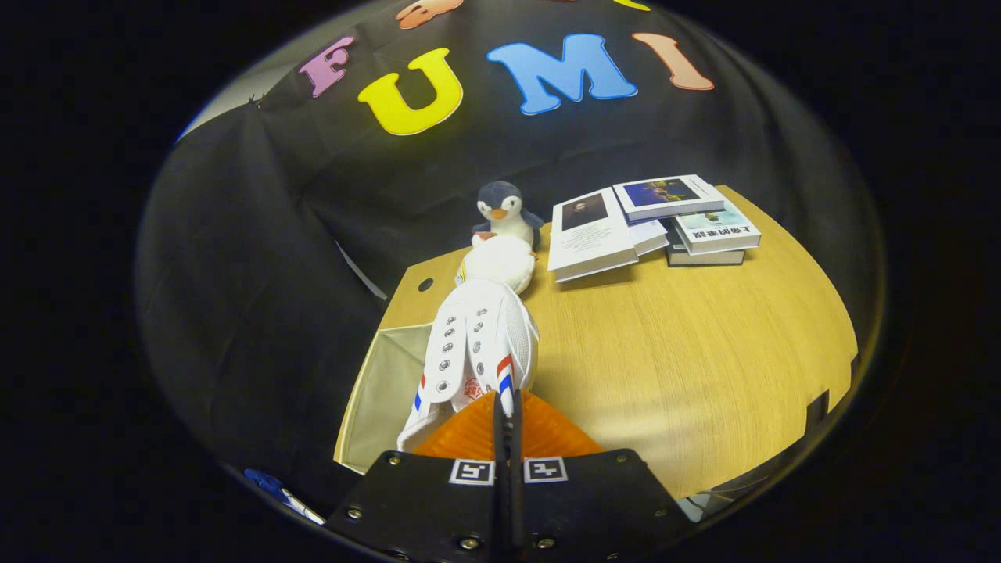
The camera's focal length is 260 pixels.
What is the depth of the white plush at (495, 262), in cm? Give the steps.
True span ≈ 15.1 cm
Endpoints: (464, 258), (534, 267)
Span in pixels = √((534 − 464)² + (267 − 258)²) = 71 px
Depth = focal length × true span / span in pixels = 260 × 15.1 / 71 = 55.3 cm
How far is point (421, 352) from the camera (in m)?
0.408
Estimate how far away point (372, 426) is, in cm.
29.0
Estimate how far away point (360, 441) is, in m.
0.258
